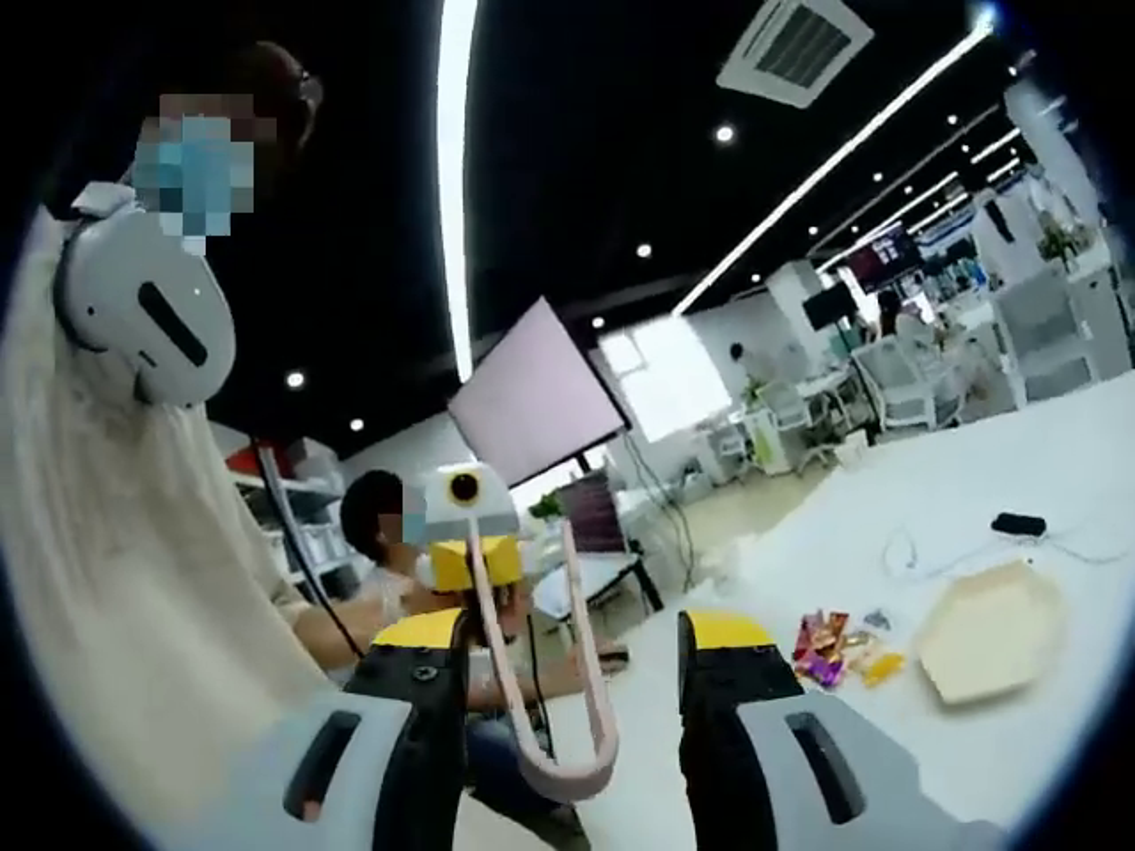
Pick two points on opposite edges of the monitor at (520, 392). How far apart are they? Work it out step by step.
Physical size ≈ 35.4 cm
Opposite edges: (491, 350), (566, 458)
Size in the image = √((566 − 491)² + (458 − 350)²) = 131 px
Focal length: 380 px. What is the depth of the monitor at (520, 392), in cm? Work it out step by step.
Depth = focal length × physical size ÷ size in the image = 380 × 35.4 ÷ 131 = 102.7 cm
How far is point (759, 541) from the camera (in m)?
0.86
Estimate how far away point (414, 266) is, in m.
2.46
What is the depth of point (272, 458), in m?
1.62
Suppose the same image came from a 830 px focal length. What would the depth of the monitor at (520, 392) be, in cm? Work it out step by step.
Depth = focal length × physical size ÷ size in the image = 830 × 35.4 ÷ 131 = 224.3 cm
